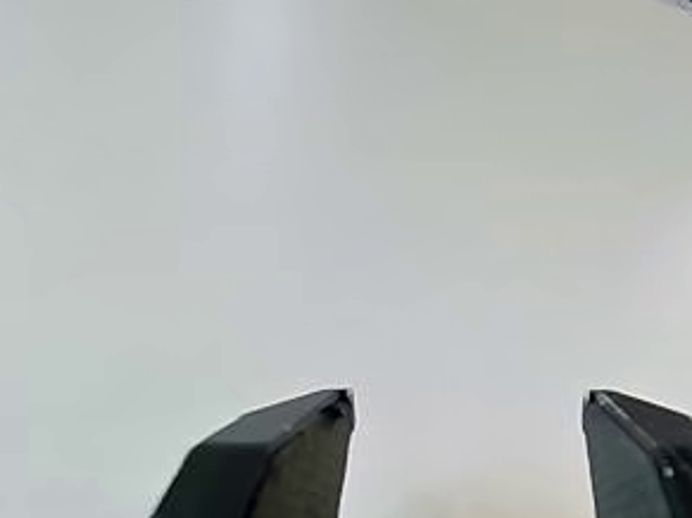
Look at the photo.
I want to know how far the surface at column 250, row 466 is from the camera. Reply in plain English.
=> Seen from the camera, the surface at column 250, row 466 lies at a depth of 2.8 inches.
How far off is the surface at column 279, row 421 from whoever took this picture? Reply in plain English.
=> The camera is separated from the surface at column 279, row 421 by 3.2 inches.
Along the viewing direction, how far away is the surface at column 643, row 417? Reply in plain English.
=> The range from the camera to the surface at column 643, row 417 is 3.1 inches.
